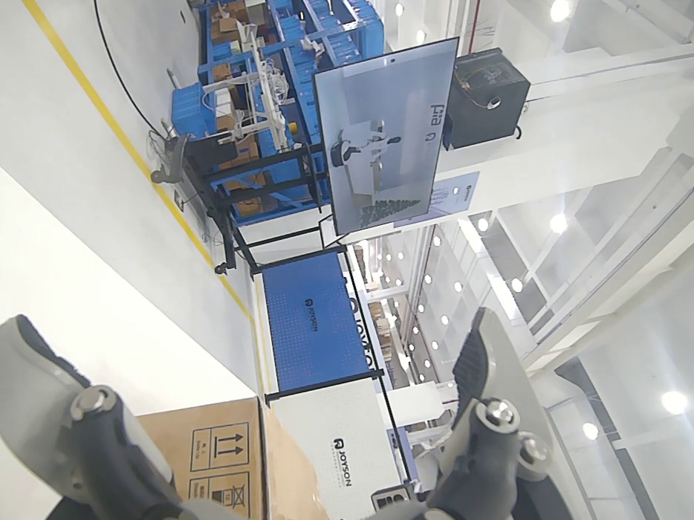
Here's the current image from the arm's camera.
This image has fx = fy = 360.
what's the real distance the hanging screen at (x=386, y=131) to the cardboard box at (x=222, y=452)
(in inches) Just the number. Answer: 97.5
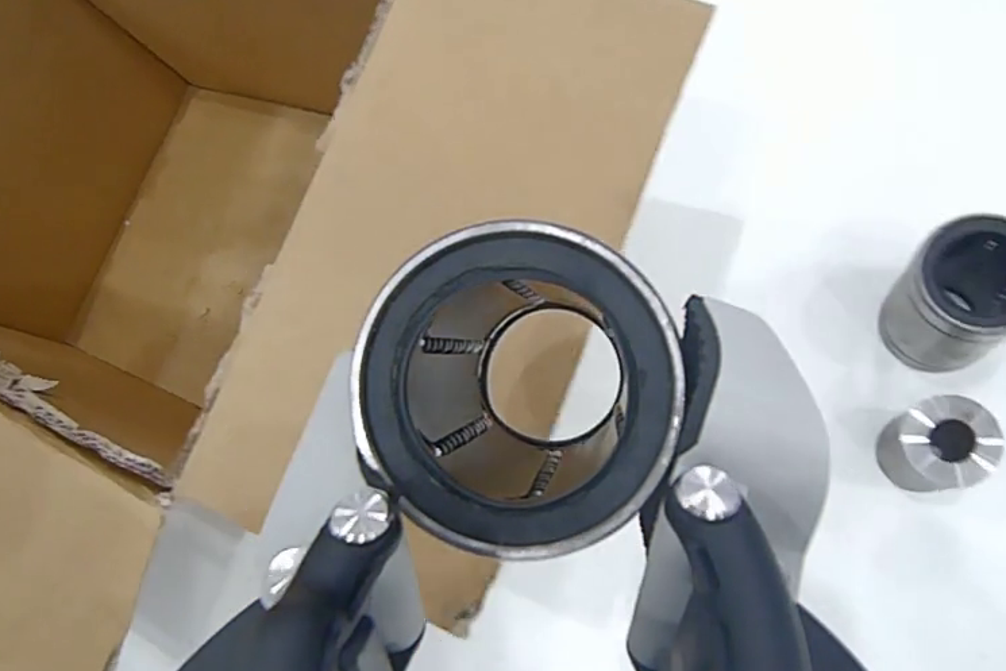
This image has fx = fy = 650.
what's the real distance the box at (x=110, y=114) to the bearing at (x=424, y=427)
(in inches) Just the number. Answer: 18.8
